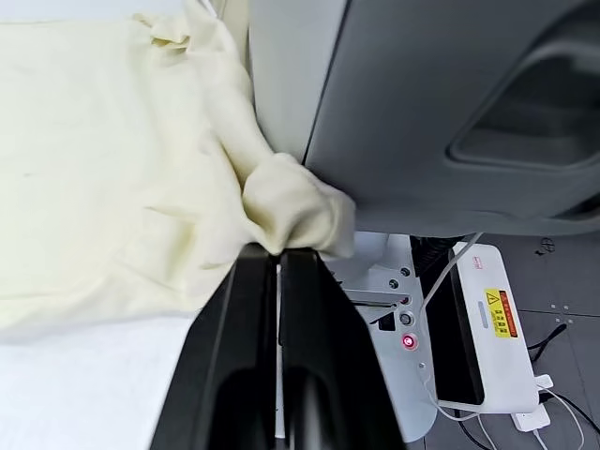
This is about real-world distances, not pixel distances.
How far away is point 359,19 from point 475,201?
0.279ft

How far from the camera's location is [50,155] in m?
0.202

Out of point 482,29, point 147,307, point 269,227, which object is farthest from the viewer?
point 147,307

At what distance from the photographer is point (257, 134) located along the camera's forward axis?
0.359ft

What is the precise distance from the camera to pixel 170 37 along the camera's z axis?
263 mm

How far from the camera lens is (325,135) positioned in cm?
7.7

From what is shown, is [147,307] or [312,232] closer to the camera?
[312,232]

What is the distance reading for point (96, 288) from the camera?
0.147 metres

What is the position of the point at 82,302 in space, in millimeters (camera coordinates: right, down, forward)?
(-111, 33, 146)

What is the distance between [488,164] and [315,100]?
0.199ft

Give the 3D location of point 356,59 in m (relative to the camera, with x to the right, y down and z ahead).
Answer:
(0.013, -0.039, 0.063)

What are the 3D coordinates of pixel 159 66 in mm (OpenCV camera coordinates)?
(-123, -152, 253)

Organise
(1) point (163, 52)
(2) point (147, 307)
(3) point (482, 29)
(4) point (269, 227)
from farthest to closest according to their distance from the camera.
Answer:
(1) point (163, 52) > (2) point (147, 307) > (4) point (269, 227) > (3) point (482, 29)

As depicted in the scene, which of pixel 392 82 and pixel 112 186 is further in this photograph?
pixel 112 186

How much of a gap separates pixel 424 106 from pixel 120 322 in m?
0.164

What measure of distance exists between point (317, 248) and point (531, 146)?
0.074 meters

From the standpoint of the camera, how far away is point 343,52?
62 millimetres

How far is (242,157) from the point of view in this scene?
4.25 inches

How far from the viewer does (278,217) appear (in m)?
0.080

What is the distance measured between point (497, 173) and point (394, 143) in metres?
0.043

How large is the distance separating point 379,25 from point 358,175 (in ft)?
0.132

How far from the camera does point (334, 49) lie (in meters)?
0.061

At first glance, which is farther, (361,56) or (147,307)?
(147,307)
